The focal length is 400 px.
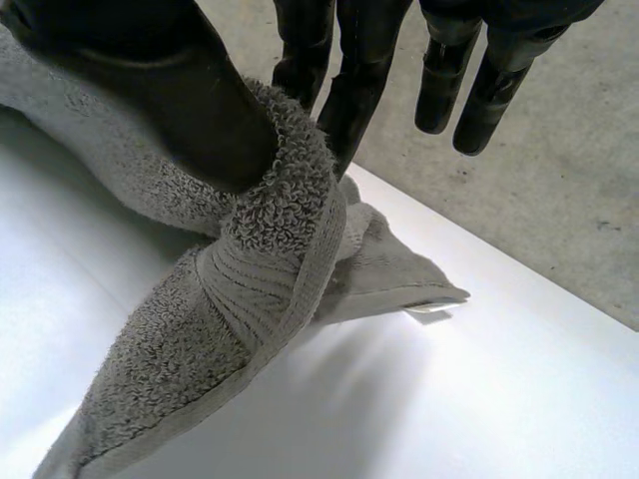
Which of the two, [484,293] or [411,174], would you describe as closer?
[484,293]

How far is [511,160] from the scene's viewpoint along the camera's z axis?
587 millimetres

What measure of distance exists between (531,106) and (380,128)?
231 mm

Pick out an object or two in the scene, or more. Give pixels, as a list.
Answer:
- towel (251,289)

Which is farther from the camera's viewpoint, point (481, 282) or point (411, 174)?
point (411, 174)

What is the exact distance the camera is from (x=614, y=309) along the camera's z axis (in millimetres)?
558

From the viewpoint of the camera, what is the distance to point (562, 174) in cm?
55.8

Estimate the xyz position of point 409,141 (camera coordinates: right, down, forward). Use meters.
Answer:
(0.157, -0.160, 0.660)

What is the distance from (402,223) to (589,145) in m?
0.274

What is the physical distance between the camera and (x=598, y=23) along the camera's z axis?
504 millimetres

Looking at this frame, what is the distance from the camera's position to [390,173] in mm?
687

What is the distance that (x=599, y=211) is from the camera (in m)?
0.544

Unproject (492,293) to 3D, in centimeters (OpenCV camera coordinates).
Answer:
(21.3, 7.0, 47.2)

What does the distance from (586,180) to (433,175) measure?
8.38 inches

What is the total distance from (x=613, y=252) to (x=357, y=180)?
38.0 centimetres

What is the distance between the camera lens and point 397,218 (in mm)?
571

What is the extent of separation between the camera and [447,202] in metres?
0.648
